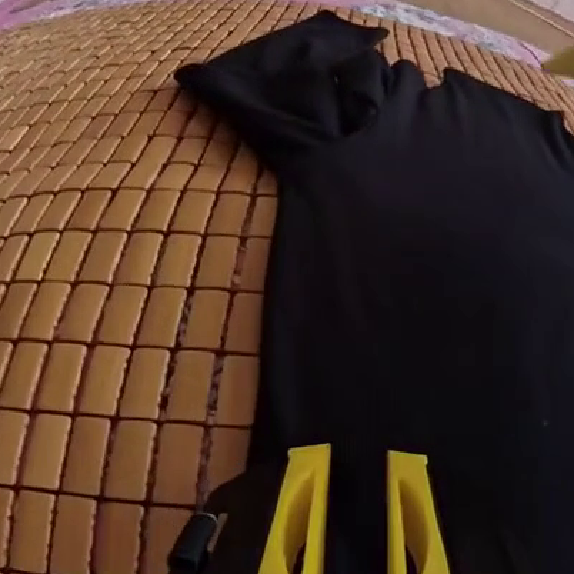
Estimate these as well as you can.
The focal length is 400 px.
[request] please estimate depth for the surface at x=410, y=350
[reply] around 22.6 cm
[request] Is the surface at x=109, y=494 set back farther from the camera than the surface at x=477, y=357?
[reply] no
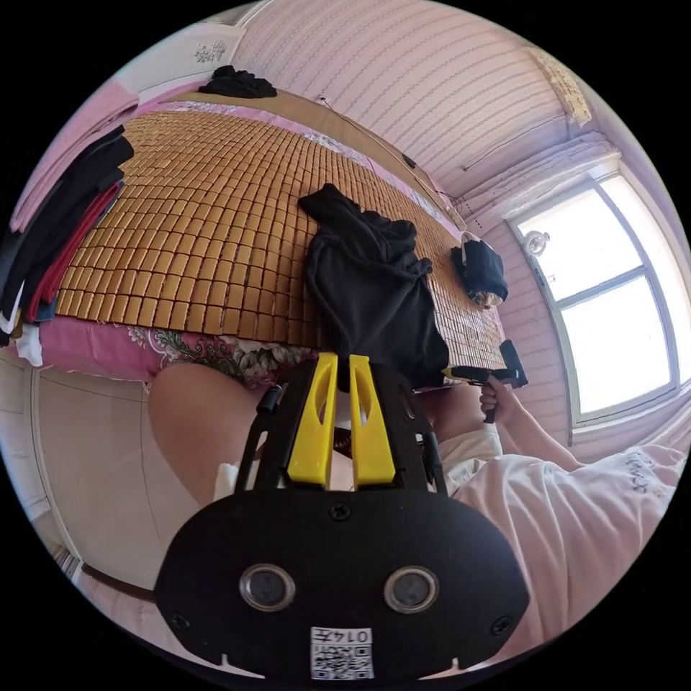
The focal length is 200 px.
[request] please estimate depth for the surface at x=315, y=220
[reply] around 42.0 cm
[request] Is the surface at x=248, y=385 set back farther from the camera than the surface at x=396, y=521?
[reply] yes
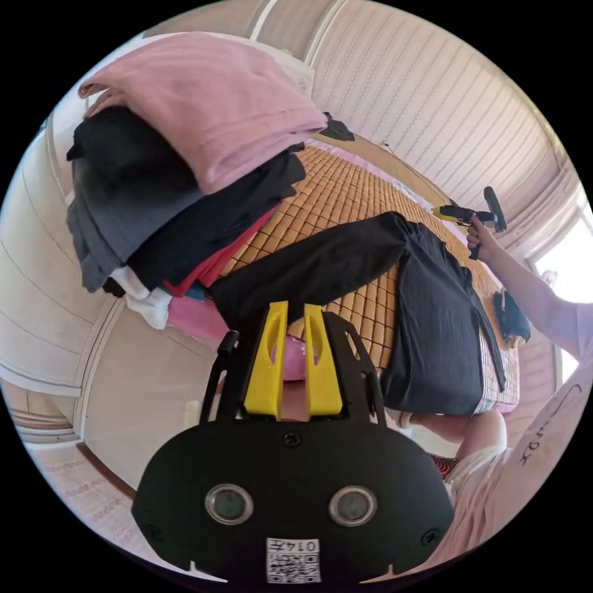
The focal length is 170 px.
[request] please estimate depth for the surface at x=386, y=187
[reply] around 66.8 cm
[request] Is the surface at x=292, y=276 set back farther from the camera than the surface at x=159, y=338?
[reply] no
